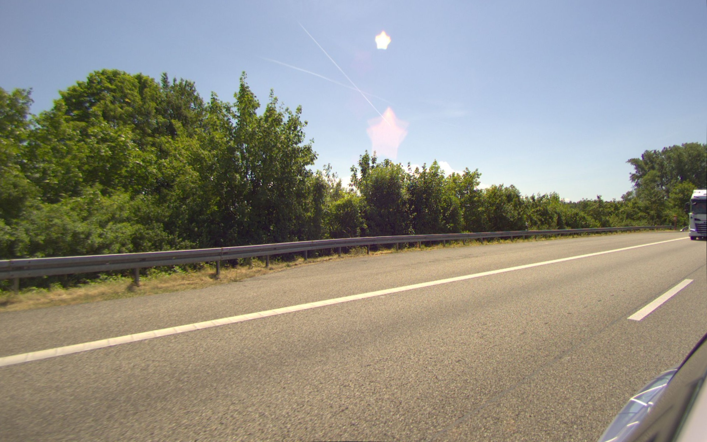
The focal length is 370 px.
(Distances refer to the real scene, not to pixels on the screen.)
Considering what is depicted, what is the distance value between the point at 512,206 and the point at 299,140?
2343cm

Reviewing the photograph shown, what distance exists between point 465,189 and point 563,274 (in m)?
23.2

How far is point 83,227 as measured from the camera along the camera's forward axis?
367 inches

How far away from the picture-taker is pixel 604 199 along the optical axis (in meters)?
49.1

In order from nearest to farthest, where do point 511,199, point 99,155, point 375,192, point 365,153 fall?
point 99,155 < point 375,192 < point 365,153 < point 511,199

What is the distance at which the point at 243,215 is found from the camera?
13063 millimetres

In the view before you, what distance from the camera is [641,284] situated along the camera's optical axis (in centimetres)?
811

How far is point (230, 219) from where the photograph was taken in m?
14.2

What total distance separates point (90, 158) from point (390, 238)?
1190 centimetres

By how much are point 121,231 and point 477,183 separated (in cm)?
2883

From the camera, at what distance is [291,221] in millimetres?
15453

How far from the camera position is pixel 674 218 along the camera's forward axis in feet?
199

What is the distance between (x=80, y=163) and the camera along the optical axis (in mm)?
13792

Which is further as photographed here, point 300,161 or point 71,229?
point 300,161

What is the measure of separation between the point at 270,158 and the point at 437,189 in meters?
11.2

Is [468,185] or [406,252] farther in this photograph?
[468,185]

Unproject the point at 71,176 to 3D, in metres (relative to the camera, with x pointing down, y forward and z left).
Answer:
(-1.33, 12.49, 9.48)

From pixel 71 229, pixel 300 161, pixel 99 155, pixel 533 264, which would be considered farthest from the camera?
pixel 300 161

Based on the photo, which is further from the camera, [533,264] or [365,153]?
[365,153]

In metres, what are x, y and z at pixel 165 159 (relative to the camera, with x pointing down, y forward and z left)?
(-2.25, 14.86, 7.43)

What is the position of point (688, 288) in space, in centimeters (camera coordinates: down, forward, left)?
(149, 792, -737)

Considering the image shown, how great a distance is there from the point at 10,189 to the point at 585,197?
2291 inches

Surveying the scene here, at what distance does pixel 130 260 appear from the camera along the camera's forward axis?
25.2 feet
